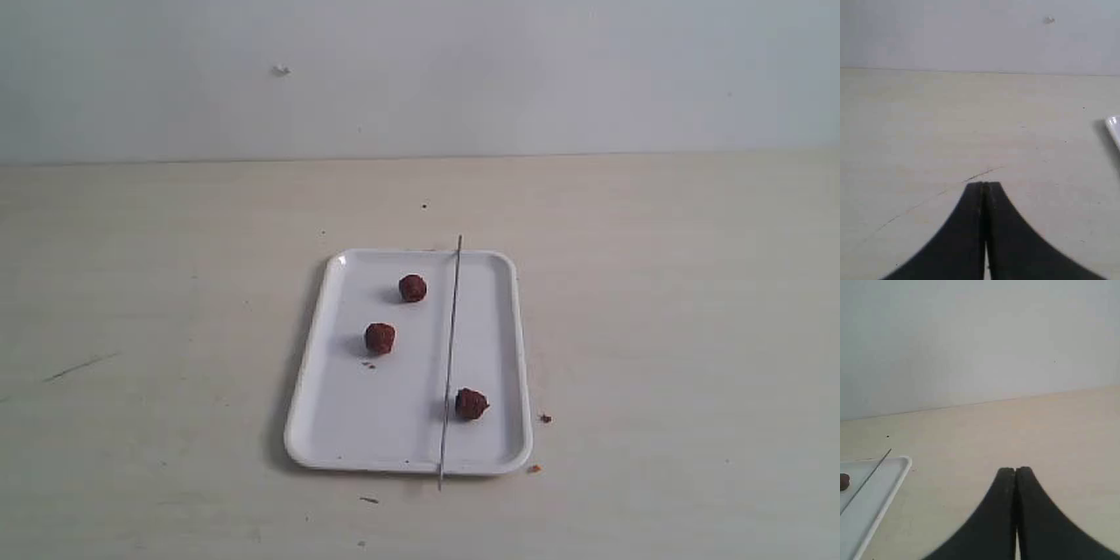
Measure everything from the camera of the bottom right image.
* **hand lateral shift for the tray at (878,499):** Left: 0.193 m.
* **required vertical TCP shift to the tray at (878,499), wrist frame:** Down: 0.201 m.
* **gripper approach offset of the tray at (878,499):** 0.254 m.
